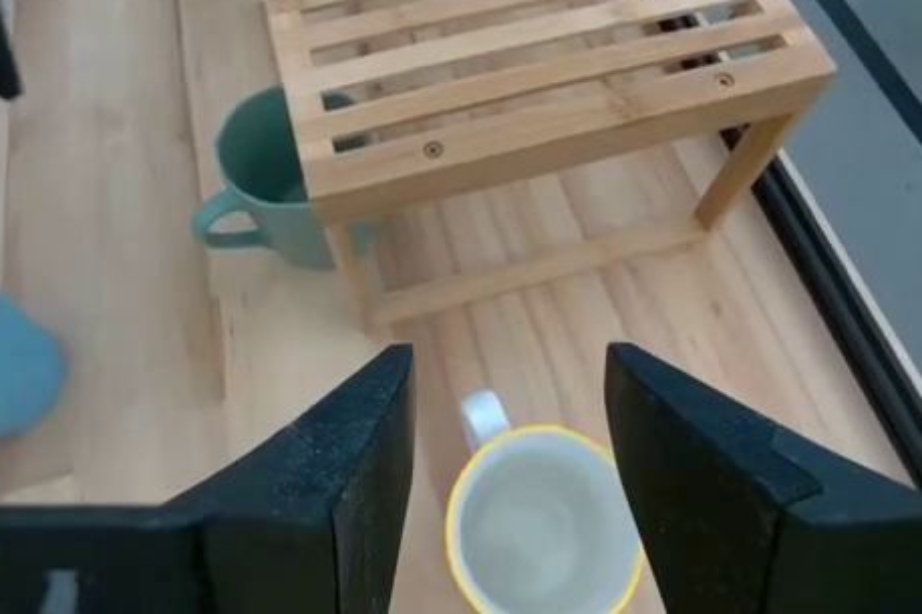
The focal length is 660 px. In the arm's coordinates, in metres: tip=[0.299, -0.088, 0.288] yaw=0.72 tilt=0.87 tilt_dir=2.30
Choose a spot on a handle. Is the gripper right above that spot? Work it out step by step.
Handle: at (222, 204)
Where the gripper would land: (485, 525)
Gap right in the image ~ -0.147 m
Gap up in the image ~ 0.172 m
Image right, in the arm's axes = (cos(yaw), sin(yaw)) = (cos(0.72), sin(0.72)) = (0.752, 0.659)
Image up, in the arm's axes = (-sin(yaw), cos(yaw)) = (-0.659, 0.752)
Move = gap right * image right + gap up * image up = -0.147 * (0.752, 0.659) + 0.172 * (-0.659, 0.752) = (-0.224, 0.032) m
New position = tip + move = (0.299, -0.088) + (-0.224, 0.032) = (0.075, -0.056) m
Length of the move = sqrt((-0.224)**2 + 0.032**2) = 0.226 m
Lined up (within 0.02 m)? 0.226 >= 0.02, so no
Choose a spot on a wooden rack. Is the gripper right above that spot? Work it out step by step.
Wooden rack: at (476, 9)
Where the gripper would land: (485, 525)
Gap right in the image ~ -0.003 m
Gap up in the image ~ 0.229 m
Image right, in the arm's axes = (cos(yaw), sin(yaw)) = (cos(0.72), sin(0.72)) = (0.752, 0.659)
Image up, in the arm's axes = (-sin(yaw), cos(yaw)) = (-0.659, 0.752)
Move = gap right * image right + gap up * image up = -0.003 * (0.752, 0.659) + 0.229 * (-0.659, 0.752) = (-0.153, 0.170) m
New position = tip + move = (0.299, -0.088) + (-0.153, 0.170) = (0.146, 0.082) m
Length of the move = sqrt((-0.153)**2 + 0.170**2) = 0.229 m
Lined up (within 0.02 m)? 0.229 >= 0.02, so no
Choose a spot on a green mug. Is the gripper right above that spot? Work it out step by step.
Green mug: at (256, 151)
Where the gripper would land: (485, 525)
Gap right in the image ~ -0.136 m
Gap up in the image ~ 0.216 m
Image right, in the arm's axes = (cos(yaw), sin(yaw)) = (cos(0.72), sin(0.72)) = (0.752, 0.659)
Image up, in the arm's axes = (-sin(yaw), cos(yaw)) = (-0.659, 0.752)
Move = gap right * image right + gap up * image up = -0.136 * (0.752, 0.659) + 0.216 * (-0.659, 0.752) = (-0.245, 0.073) m
New position = tip + move = (0.299, -0.088) + (-0.245, 0.073) = (0.054, -0.015) m
Length of the move = sqrt((-0.245)**2 + 0.073**2) = 0.256 m
Lined up (within 0.02 m)? 0.256 >= 0.02, so no
